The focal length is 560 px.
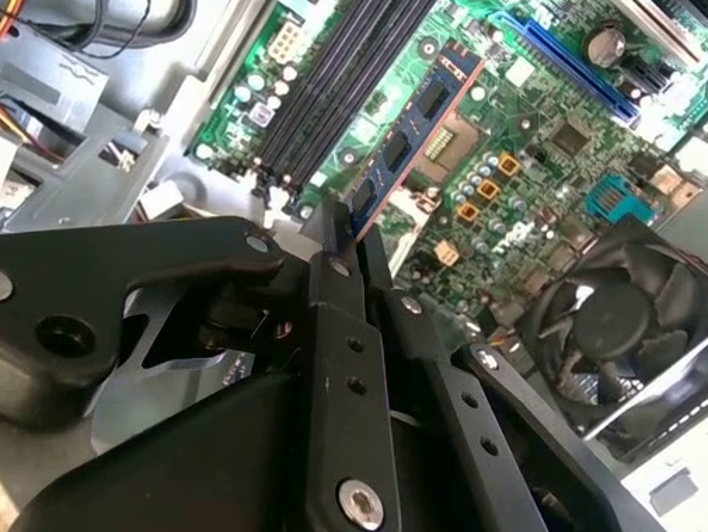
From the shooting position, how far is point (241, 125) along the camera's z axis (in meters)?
0.311

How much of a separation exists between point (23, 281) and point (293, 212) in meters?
0.274

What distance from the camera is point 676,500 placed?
1.085ft

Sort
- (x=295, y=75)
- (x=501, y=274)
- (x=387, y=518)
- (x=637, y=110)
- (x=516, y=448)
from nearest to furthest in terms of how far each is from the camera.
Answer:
(x=387, y=518), (x=516, y=448), (x=295, y=75), (x=637, y=110), (x=501, y=274)

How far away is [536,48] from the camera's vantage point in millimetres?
307

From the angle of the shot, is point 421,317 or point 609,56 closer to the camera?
point 421,317

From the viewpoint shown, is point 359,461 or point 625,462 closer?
point 359,461

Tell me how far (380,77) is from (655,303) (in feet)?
0.588

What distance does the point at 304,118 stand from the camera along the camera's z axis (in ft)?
1.010

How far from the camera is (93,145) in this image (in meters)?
0.263

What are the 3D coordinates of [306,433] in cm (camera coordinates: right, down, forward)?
(-0.6, 2.1, 7.1)

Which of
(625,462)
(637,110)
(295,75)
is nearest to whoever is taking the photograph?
(625,462)

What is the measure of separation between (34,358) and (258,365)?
0.169 ft

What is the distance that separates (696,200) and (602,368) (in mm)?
118

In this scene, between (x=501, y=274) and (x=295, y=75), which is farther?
(x=501, y=274)

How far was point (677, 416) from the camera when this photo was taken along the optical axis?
0.256m

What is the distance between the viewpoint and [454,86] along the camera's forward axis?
0.134 metres

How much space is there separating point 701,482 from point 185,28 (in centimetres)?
38.5

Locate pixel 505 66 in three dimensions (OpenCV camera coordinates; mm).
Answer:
(84, -111, 311)

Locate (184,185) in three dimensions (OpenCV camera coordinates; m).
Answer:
(-0.105, -0.049, 0.336)

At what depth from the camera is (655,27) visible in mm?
297

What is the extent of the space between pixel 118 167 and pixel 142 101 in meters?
0.066

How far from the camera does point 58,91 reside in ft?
0.824
